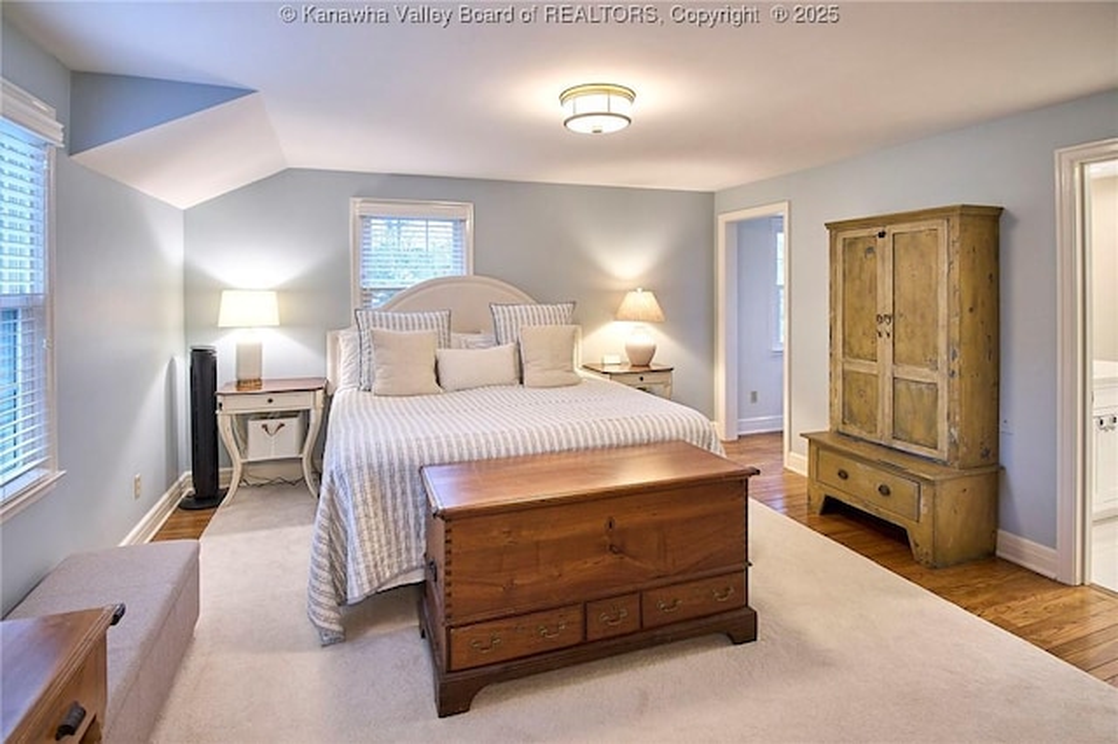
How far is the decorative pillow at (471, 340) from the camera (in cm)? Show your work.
Edge pixels: (451, 340), (495, 340)
Physical size ≈ 31.3 cm
Apparent size = 495 − 451 = 44 px
Focal length ≈ 610 px
Depth = focal length × physical size / apparent size = 610 × 31.3 / 44 = 433.9 cm
